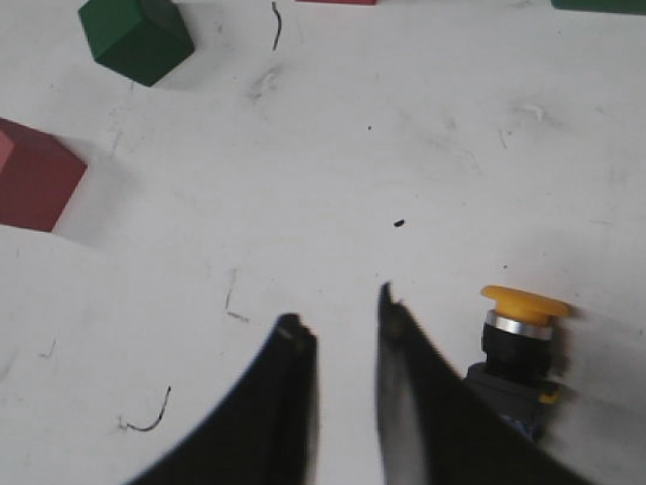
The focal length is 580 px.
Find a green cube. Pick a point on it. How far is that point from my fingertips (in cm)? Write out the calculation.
Where the fingertips would meet: pixel (347, 354), depth ≈ 11.7 cm
Green cube: pixel (137, 35), depth ≈ 37.9 cm
Ahead = object depth − fingertip depth = 37.9 − 11.7 = 26.2 cm
Right of the fingertips ≈ -12.9 cm
Down from the fingertips ≈ -13.4 cm
Straight-line distance = √(ahead² + right² + down²) = √(26.2² + (-12.9)² + (-13.4)²) = 32.1 cm
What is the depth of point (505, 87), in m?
0.31
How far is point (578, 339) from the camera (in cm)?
27.0
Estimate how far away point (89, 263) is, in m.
0.42
